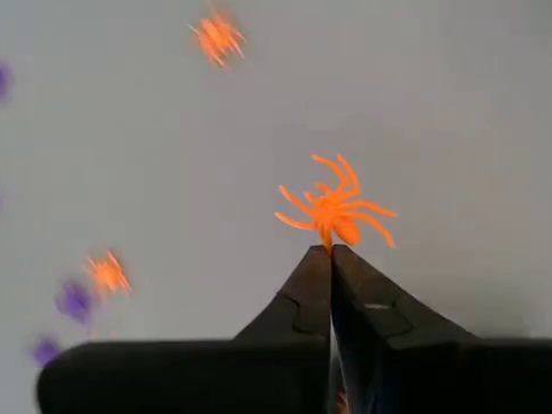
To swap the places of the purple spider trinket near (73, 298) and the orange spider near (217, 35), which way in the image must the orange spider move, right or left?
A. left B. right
A
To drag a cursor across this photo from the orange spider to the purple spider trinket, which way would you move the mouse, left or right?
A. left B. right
A
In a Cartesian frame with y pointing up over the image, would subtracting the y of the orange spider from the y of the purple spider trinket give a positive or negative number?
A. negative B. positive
A
